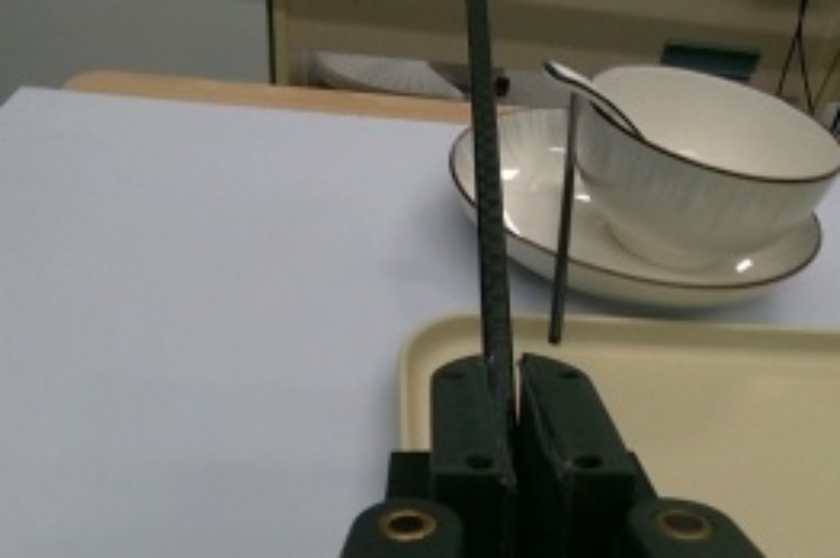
Right or left: which way would the plate @ (x=610, y=274) need to move to be horizontally centred in the frame?
A) left
B) right
A) left

Given a 5 cm finger opening, is the bowl @ (x=710, y=187) narrow enough?
A) Yes
B) No
B) No

If the bowl @ (x=710, y=187) were slid to the plate @ (x=610, y=274), which way would it move in the image, down or up?
A) down
B) up
A) down

State which way the bowl @ (x=710, y=187) must move sideways for it to be horizontally centred in the photo.
A) left
B) right
A) left

